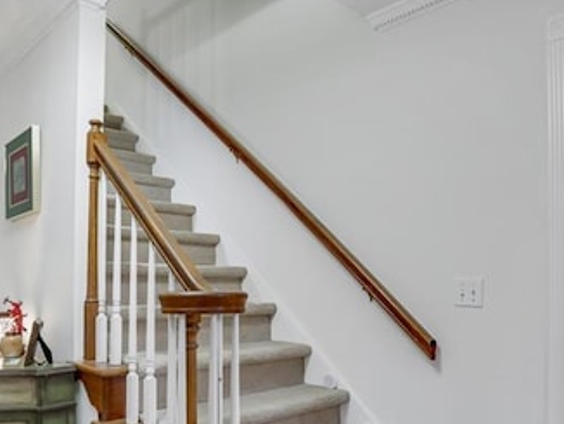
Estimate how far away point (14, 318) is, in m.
2.65
